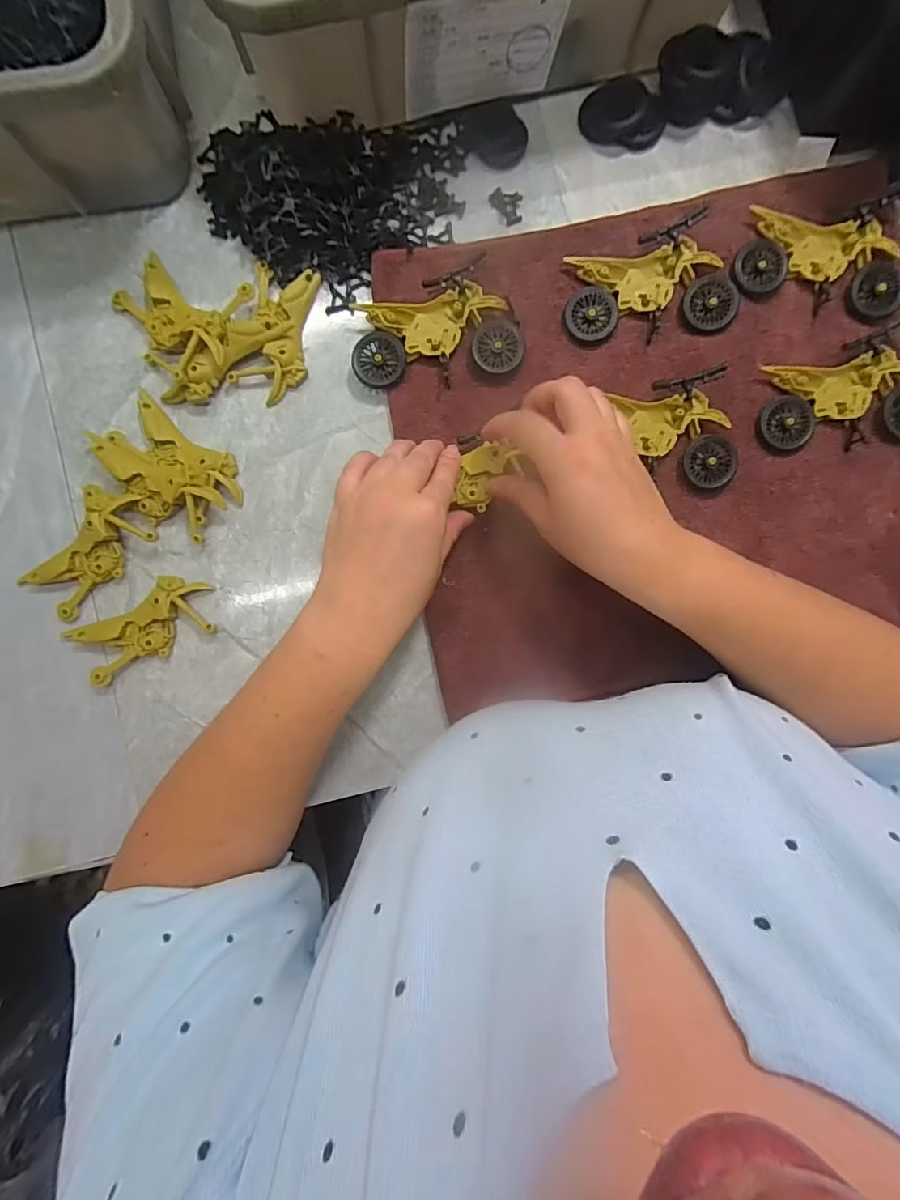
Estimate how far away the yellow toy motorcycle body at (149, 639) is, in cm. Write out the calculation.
Endpoints: (84, 646), (207, 583)
Physical size ≈ 9.6 cm
Apparent size = √((207 − 84)² + (646 − 583)²) = 138 px
Focal length ≈ 490 px
Depth = focal length × physical size ÷ apparent size = 490 × 9.6 ÷ 138 = 34.1 cm
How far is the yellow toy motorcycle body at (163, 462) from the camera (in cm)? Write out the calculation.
Endpoints: (89, 436), (206, 521)
Physical size ≈ 10.1 cm
Apparent size = √((206 − 89)² + (521 − 436)²) = 145 px
Depth = focal length × physical size ÷ apparent size = 490 × 10.1 ÷ 145 = 34.1 cm
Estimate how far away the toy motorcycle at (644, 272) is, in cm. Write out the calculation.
Endpoints: (563, 265), (706, 212)
Physical size ≈ 10.9 cm
Apparent size = √((706 − 563)² + (265 − 212)²) = 153 px
Depth = focal length × physical size ÷ apparent size = 490 × 10.9 ÷ 153 = 34.9 cm
